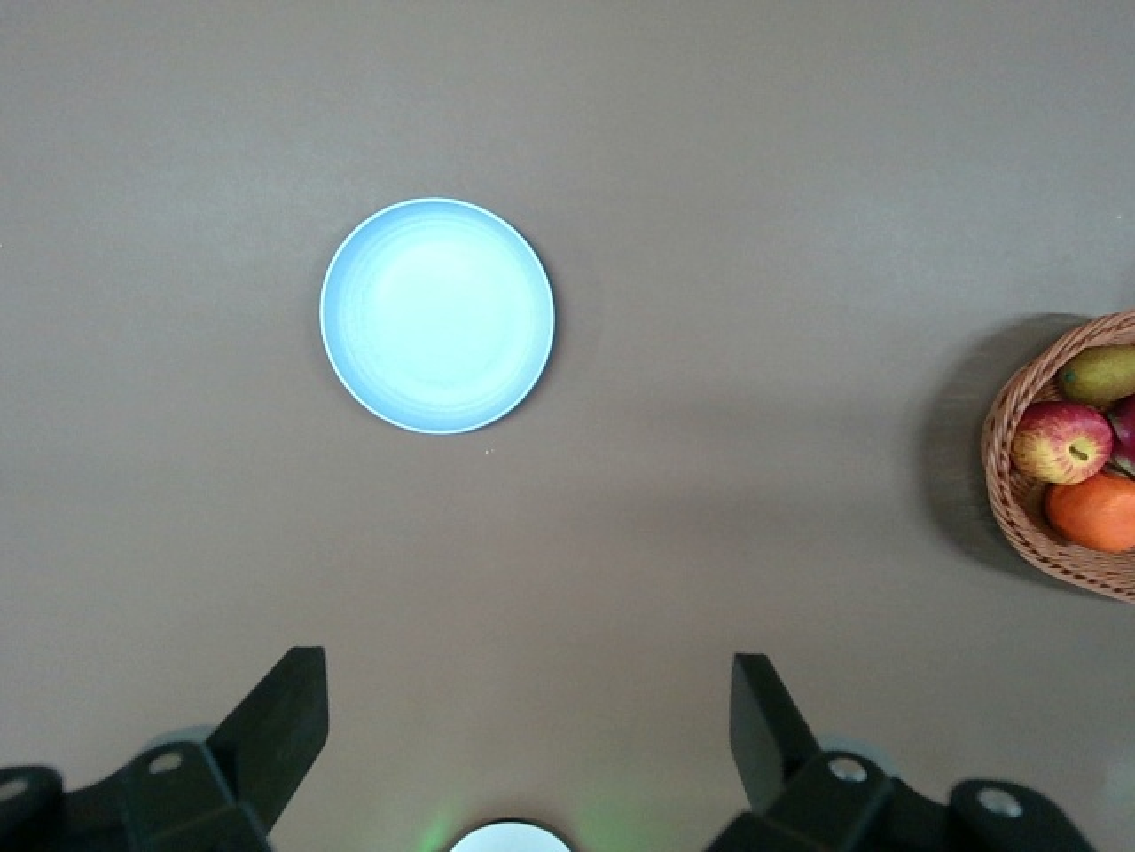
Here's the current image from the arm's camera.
how wide would u say the blue plate at (435, 306) is
Answer: 19.6cm
